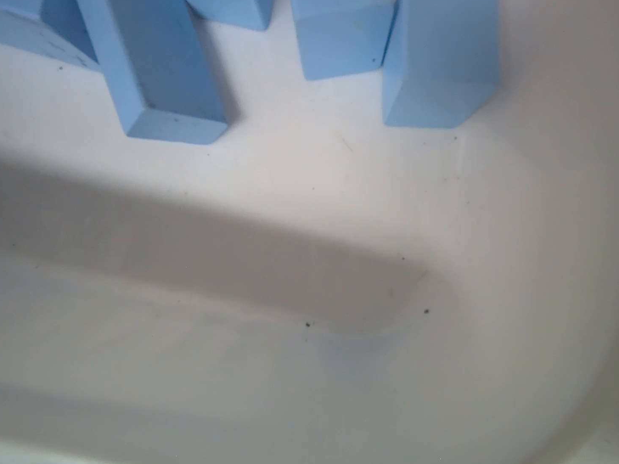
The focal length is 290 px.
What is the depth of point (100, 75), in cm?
10.9
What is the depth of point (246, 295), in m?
0.110
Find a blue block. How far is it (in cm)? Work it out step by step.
Pixel: (139, 26)
Endpoints: (106, 81), (201, 47)
Size in pixels = sqrt((201 - 106)^2 + (81 - 47)^2) = 101 px
Physical size: about 3.2 cm
Distance = focal length * physical size / size in pixels = 290 * 3.2 / 101 = 9.2 cm
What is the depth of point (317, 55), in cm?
9.7
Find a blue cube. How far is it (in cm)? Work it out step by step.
Pixel: (343, 24)
Endpoints: (296, 36), (387, 36)
Size in pixels = 387 - 296 = 91 px
Physical size: about 3.0 cm
Distance = focal length * physical size / size in pixels = 290 * 3.0 / 91 = 9.6 cm
